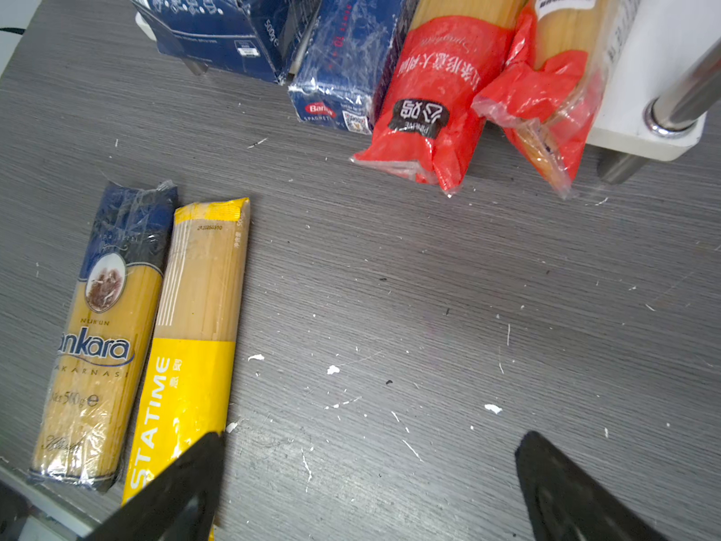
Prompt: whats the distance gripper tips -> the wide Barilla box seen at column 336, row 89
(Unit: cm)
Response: 20.2 centimeters

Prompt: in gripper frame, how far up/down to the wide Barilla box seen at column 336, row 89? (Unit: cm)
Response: up 9.9 centimeters

